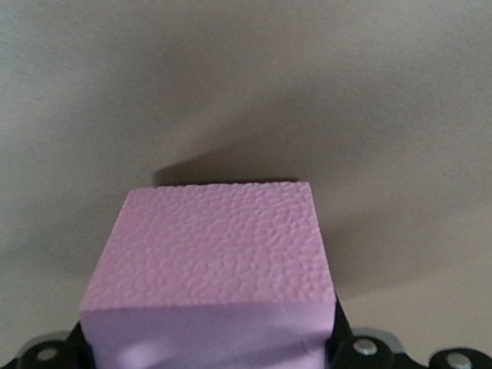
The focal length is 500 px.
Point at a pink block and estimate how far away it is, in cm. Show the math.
Pixel: (211, 284)
Opposite edges: (81, 305), (326, 263)
Span in pixels = sqrt((326 - 81)^2 + (305 - 263)^2) = 249 px
Real span: about 6.0 cm
Depth = focal length * real span / span in pixels = 500 * 6.0 / 249 = 12.0 cm
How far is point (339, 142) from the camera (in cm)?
17.0
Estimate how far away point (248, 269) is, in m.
0.124
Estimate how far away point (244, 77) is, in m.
0.162
